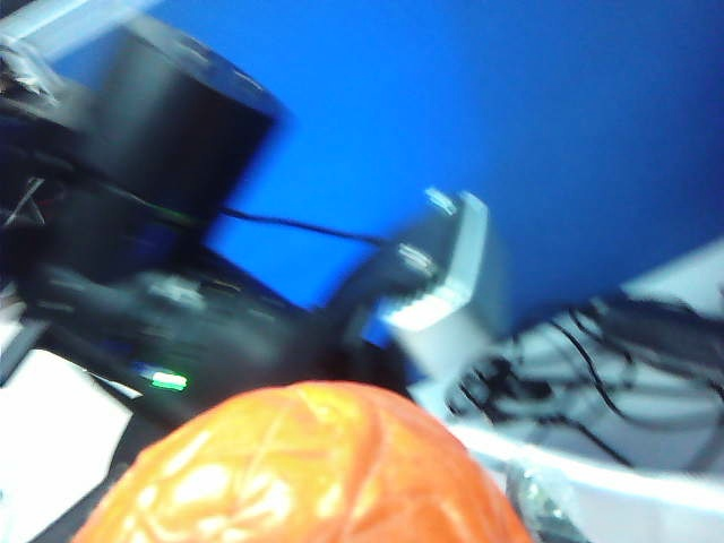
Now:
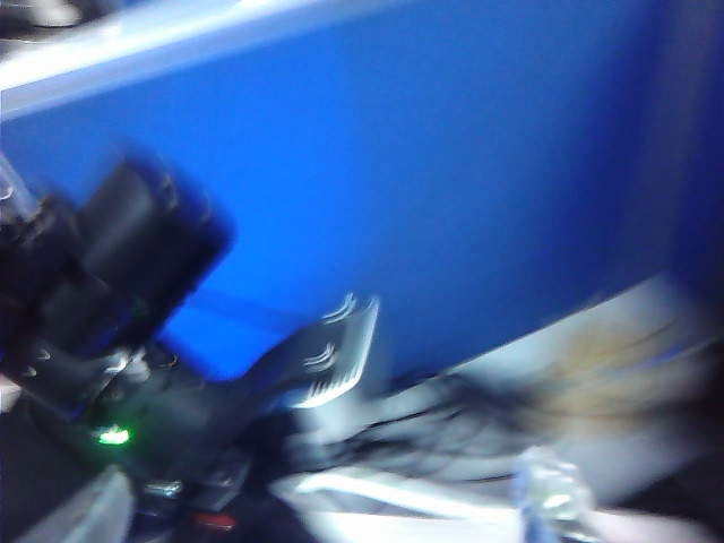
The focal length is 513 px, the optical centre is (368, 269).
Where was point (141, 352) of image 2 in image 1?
moved
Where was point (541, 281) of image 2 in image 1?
out of view
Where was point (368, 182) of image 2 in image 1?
[510, 52]
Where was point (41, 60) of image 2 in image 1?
out of view
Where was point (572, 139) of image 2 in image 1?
out of view
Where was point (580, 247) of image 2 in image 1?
out of view
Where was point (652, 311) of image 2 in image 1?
out of view
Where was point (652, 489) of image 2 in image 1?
out of view
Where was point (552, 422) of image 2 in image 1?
out of view
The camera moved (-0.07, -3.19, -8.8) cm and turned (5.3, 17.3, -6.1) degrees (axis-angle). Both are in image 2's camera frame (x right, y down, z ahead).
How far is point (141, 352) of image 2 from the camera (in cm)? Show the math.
Same point in image 1: it moved, so can't triangulate
Depth by eye ≈ 24.8 cm
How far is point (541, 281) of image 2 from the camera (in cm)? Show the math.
Same point in image 1: out of view, so can't triangulate
Depth by eye ≈ 67.0 cm
